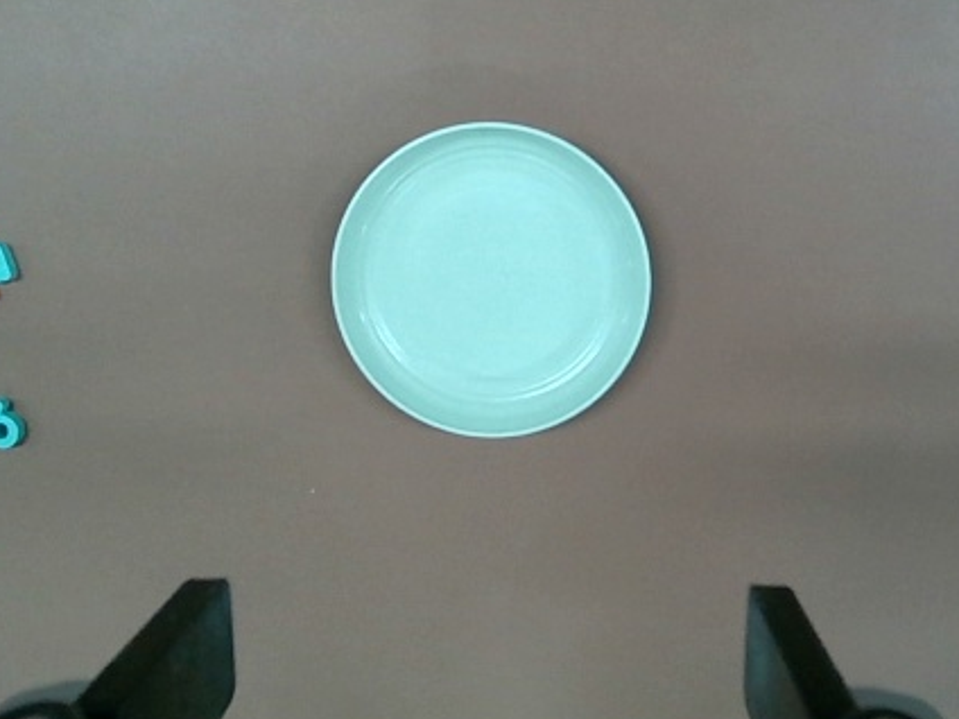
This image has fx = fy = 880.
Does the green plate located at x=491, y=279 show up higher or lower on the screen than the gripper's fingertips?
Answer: Higher
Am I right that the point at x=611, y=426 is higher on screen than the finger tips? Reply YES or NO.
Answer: YES
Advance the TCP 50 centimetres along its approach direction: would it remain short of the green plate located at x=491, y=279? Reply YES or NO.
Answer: NO
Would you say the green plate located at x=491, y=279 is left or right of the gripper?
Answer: Left
